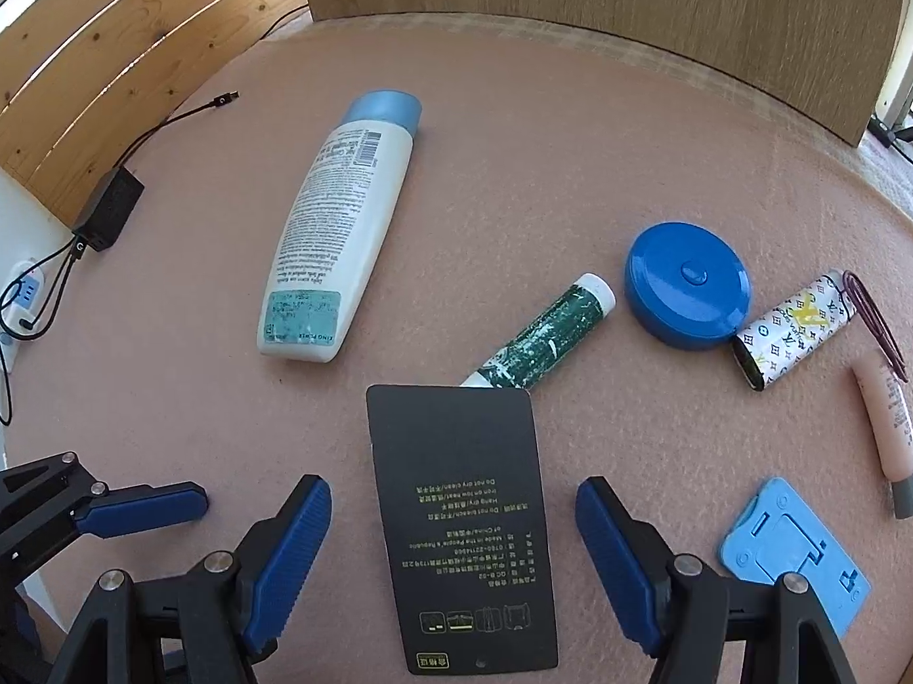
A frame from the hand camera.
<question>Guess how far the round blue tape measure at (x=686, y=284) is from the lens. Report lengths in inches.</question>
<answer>5 inches.</answer>
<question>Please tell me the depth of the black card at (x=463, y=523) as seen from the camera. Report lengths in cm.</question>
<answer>12 centimeters.</answer>
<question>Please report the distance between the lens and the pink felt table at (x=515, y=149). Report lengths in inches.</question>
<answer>7 inches.</answer>
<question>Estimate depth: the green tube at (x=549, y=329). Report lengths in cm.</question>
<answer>12 centimeters.</answer>
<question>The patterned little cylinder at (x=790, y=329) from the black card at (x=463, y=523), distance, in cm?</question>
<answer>14 centimeters.</answer>
